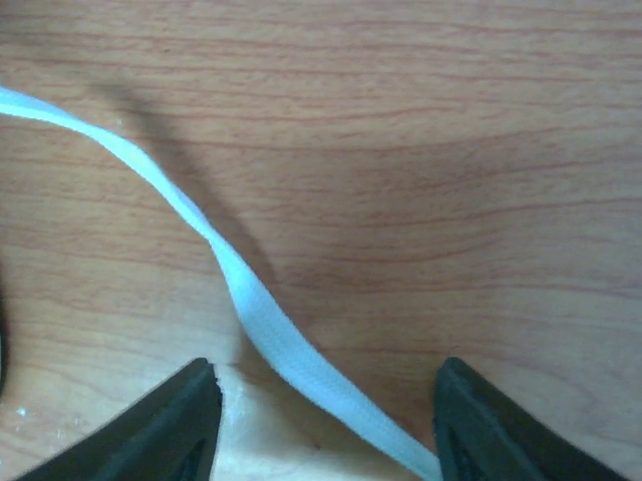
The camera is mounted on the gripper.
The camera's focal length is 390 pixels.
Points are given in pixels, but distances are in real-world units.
Operator: how far apart the spot at (x=257, y=22) and the spot at (x=545, y=169)
Use a full sentence.
Robot: The direct distance between the spot at (x=257, y=22) and the spot at (x=545, y=169) works out to 3.2 inches.
Operator: What's the as-the-crow-flies distance from the spot at (x=525, y=363) to the spot at (x=177, y=366)? Use a full sentence.
Robot: The distance separating the spot at (x=525, y=363) and the spot at (x=177, y=366) is roughly 3.6 inches.
Operator: 2.2 inches: is the spot at (x=525, y=363) farther than that from the camera? (yes/no)
Robot: yes
Operator: How far from the camera would you say the spot at (x=249, y=191) is? Use a full sentence.
Robot: The camera sees the spot at (x=249, y=191) at a depth of 4.1 inches.
Operator: How much distance separates the camera from the spot at (x=545, y=169)? Use a full sentence.
Robot: The spot at (x=545, y=169) has a depth from the camera of 3.6 inches.
Operator: Let me check the distance from the spot at (x=361, y=193) to the spot at (x=422, y=292). Use a full sentence.
Robot: The distance from the spot at (x=361, y=193) to the spot at (x=422, y=292) is 1.1 inches.
Operator: Estimate depth: the spot at (x=361, y=193). Use a full sentence.
Robot: From the viewpoint of this photo, the spot at (x=361, y=193) is 3.9 inches away.
Operator: How far is the spot at (x=422, y=292) from me, looking through this camera? Use a full sentence.
Robot: Along the camera's viewing axis, the spot at (x=422, y=292) is 3.8 inches out.
